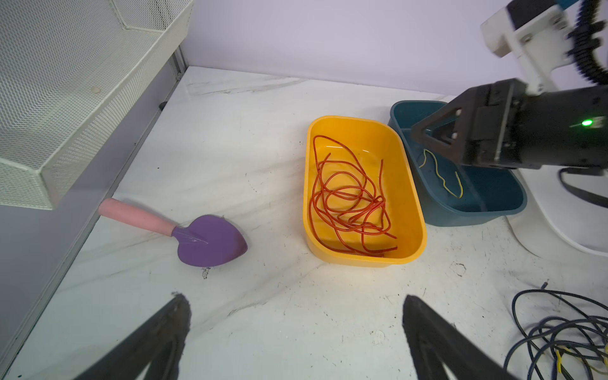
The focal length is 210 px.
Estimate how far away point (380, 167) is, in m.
0.41
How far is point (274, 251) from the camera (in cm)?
31.5
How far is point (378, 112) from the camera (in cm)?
50.9
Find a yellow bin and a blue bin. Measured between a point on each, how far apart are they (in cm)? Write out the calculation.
Yellow bin: at (370, 137), depth ≈ 40.7 cm
Blue bin: at (492, 198), depth ≈ 36.6 cm
Difference in the image plane ≈ 22.4 cm
Depth difference = 40.7 − 36.6 = 4.1 cm
Straight-line distance = √(difference in the image plane² + depth difference²) = √(22.4² + 4.1²) = 22.8 cm
